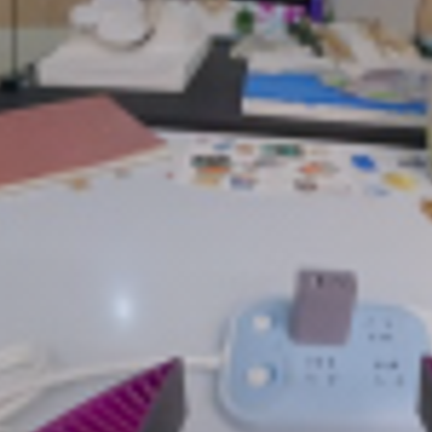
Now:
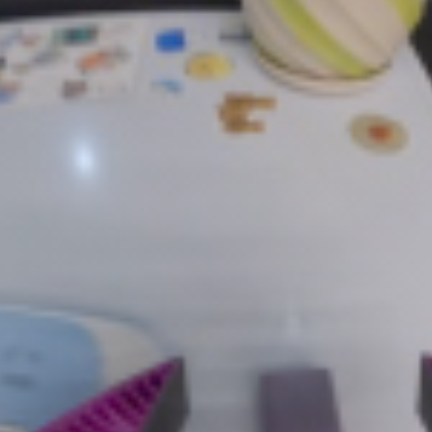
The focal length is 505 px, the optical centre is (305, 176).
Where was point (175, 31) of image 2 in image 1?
[363, 156]
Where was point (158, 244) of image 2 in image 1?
[418, 281]
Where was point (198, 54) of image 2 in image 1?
[389, 173]
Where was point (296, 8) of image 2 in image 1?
out of view
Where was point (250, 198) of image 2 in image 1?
out of view
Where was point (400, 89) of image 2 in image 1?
out of view
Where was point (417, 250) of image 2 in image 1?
out of view
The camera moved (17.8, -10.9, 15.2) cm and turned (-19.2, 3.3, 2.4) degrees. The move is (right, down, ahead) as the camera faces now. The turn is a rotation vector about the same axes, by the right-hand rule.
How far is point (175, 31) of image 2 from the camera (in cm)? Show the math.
Match in image 1: (363, 156)
Lens distortion: too large to triangulate
Estimated depth ≈ 52.6 cm
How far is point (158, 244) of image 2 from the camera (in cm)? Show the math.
Match in image 1: (418, 281)
Lens distortion: too large to triangulate
Estimated depth ≈ 32.3 cm
